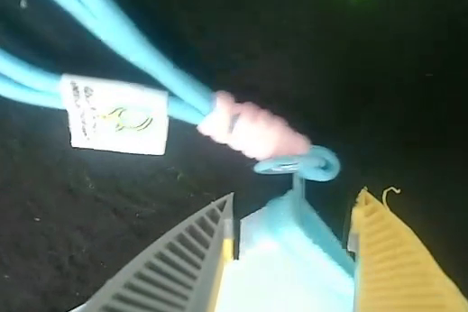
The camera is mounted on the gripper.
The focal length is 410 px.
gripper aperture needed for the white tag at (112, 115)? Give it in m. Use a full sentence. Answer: Width-wise, the white tag at (112, 115) comes in at 0.033 metres.
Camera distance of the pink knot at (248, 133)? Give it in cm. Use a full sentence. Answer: The z-distance from the camera to the pink knot at (248, 133) is 14.7 centimetres.
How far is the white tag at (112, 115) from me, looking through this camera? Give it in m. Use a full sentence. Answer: The camera is separated from the white tag at (112, 115) by 0.141 metres.
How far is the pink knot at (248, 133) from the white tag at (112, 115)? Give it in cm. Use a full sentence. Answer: The distance from the pink knot at (248, 133) to the white tag at (112, 115) is 4.7 centimetres.
